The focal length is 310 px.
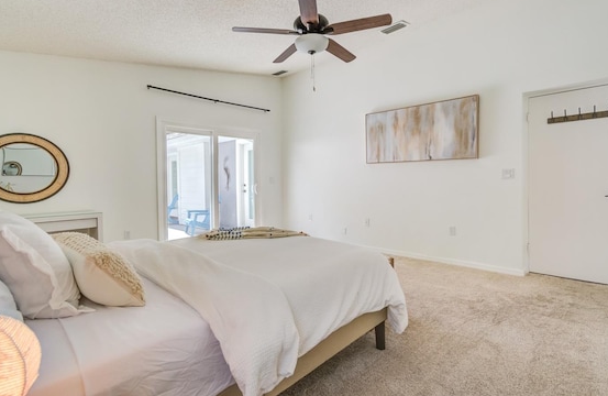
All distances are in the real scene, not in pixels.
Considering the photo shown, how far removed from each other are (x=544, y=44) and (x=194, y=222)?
17.0 feet

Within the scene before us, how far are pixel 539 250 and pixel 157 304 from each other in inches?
157

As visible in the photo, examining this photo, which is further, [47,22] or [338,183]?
[338,183]

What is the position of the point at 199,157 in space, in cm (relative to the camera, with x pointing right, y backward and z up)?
(-172, -510, 67)

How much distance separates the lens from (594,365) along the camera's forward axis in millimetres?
1918

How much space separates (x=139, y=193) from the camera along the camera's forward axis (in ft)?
14.3

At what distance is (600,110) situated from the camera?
3162mm

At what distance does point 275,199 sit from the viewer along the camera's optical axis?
19.8 ft

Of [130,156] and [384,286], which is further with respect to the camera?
[130,156]

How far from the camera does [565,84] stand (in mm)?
3235

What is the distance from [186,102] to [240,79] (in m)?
1.09

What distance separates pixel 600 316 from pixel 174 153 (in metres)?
5.20

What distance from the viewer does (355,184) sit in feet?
16.6

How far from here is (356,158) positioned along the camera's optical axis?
502cm

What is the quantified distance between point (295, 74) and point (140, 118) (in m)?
2.82

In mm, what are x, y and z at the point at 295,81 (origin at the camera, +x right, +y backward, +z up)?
(-169, -5767, 2171)

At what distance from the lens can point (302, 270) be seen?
5.54ft

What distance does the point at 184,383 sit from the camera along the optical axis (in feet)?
3.78

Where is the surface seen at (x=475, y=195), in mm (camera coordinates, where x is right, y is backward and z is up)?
(2093, -3886, 40)

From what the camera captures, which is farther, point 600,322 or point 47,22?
point 47,22

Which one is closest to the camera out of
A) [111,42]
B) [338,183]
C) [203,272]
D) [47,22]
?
[203,272]

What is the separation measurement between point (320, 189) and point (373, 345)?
3597mm

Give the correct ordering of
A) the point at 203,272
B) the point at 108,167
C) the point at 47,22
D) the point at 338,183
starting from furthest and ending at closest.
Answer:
the point at 338,183, the point at 108,167, the point at 47,22, the point at 203,272
